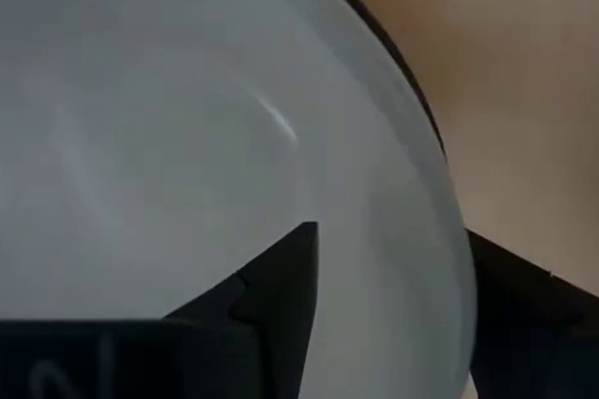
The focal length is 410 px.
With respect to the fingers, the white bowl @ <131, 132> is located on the left.
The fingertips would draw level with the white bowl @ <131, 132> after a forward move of 2.5 in.
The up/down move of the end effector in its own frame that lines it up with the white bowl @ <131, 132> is 0.6 in up.
